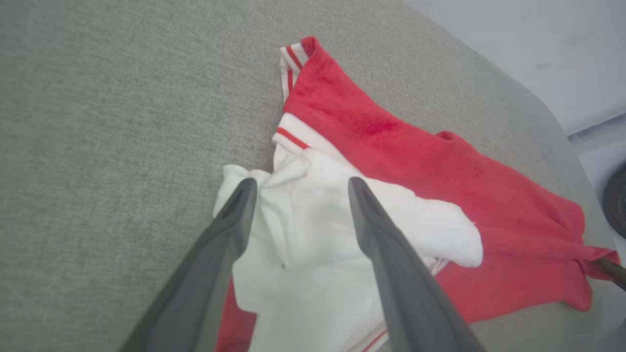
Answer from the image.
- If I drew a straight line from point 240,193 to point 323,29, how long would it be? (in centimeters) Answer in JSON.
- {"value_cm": 20.0}
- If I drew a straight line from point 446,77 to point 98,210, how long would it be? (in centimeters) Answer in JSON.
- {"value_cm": 35.9}
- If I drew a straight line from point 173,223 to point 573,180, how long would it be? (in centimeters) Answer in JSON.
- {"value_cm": 59.0}
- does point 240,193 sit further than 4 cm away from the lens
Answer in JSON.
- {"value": true}
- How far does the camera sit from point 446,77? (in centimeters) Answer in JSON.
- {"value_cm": 30.2}
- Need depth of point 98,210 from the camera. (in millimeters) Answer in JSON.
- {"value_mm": 109}
